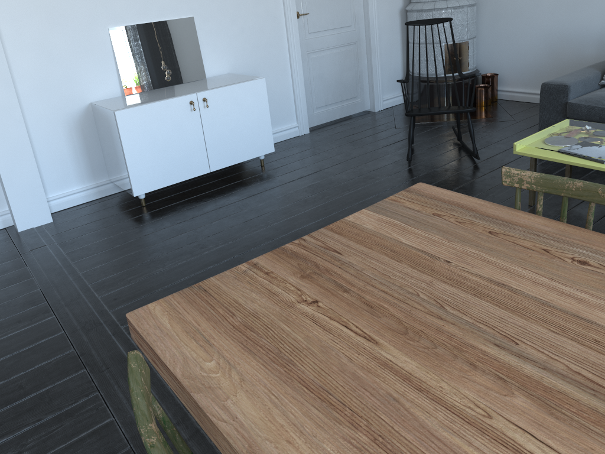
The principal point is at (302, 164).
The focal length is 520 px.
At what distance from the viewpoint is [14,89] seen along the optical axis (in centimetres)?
337

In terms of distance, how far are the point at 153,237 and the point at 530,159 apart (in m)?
2.31

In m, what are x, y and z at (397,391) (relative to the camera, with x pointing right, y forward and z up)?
(0.16, 0.88, -0.38)

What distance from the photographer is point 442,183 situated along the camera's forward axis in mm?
3570

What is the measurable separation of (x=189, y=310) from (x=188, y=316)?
2cm

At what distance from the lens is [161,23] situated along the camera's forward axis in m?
4.07

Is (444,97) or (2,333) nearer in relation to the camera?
(2,333)

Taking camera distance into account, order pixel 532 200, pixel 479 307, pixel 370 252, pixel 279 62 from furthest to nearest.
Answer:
pixel 279 62 → pixel 532 200 → pixel 370 252 → pixel 479 307

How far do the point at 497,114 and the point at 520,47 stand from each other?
0.80 meters

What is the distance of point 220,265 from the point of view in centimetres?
282

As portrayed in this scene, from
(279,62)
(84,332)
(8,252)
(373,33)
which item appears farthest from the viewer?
(373,33)

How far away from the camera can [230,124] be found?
13.1 feet

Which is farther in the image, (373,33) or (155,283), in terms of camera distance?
(373,33)

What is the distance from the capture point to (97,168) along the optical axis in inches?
157

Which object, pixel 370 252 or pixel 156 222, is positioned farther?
pixel 156 222

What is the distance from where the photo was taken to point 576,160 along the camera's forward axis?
2.75m

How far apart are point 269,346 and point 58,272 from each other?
2334mm

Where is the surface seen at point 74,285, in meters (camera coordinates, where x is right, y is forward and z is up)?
(-1.22, 2.78, -0.64)

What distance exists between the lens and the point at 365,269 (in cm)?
127

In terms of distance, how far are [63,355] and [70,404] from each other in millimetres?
332

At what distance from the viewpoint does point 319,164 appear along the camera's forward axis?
424 centimetres

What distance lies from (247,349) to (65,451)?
115 cm

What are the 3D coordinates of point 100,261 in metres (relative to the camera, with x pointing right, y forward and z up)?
(-1.18, 3.02, -0.56)
